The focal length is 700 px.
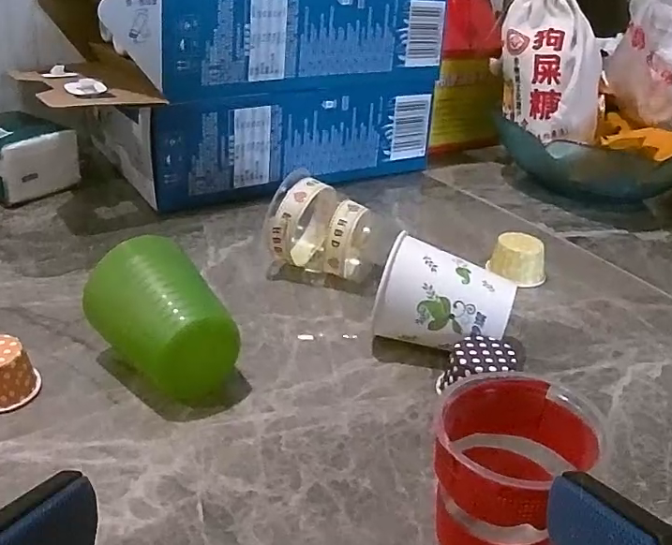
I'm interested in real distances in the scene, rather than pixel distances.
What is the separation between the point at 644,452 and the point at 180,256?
0.978 ft

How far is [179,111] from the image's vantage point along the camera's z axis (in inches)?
23.07

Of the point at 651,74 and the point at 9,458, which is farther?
the point at 651,74

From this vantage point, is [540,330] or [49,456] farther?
[540,330]

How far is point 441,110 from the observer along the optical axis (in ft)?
2.58

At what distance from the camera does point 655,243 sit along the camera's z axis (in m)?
0.63

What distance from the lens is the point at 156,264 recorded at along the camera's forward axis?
39.5 centimetres

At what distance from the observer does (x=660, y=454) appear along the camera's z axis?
366 millimetres

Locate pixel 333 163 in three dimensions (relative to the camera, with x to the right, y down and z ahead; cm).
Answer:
(-0.3, -11.0, 70.0)

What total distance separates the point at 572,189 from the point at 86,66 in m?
0.54

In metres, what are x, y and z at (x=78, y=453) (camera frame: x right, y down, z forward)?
(-0.137, 0.095, 0.345)

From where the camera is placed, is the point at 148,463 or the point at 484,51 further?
the point at 484,51

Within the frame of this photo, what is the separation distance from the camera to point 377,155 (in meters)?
0.73

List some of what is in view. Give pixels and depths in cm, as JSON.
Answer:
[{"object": "green cup", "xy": [162, 317], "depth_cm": 37.2}, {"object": "paper cup", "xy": [443, 296], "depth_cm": 41.7}]

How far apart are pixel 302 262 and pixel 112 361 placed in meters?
0.17

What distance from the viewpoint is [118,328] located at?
386mm

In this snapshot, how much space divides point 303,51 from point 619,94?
36.6cm

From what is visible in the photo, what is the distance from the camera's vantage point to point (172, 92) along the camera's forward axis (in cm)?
57.0
